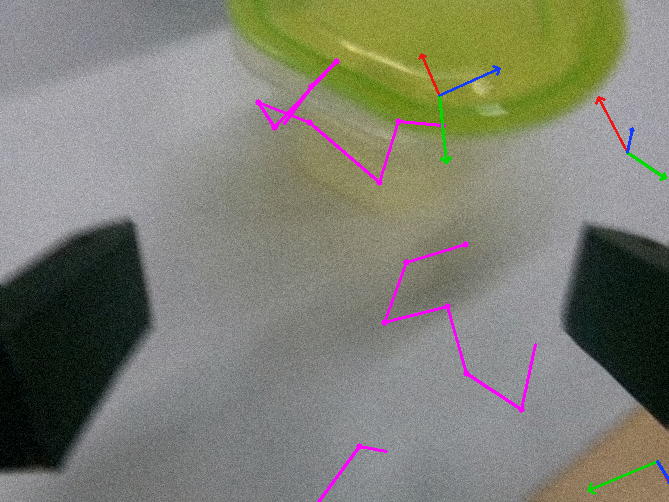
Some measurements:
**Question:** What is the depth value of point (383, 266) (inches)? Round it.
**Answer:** 6 inches.

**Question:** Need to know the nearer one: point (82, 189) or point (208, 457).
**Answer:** Point (208, 457).

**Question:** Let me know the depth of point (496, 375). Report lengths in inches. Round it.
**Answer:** 5 inches.

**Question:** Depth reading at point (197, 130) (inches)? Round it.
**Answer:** 7 inches.

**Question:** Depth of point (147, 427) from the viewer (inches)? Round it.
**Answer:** 5 inches.

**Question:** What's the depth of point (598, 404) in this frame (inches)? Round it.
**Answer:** 5 inches.

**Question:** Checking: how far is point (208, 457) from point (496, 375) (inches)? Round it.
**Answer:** 3 inches.

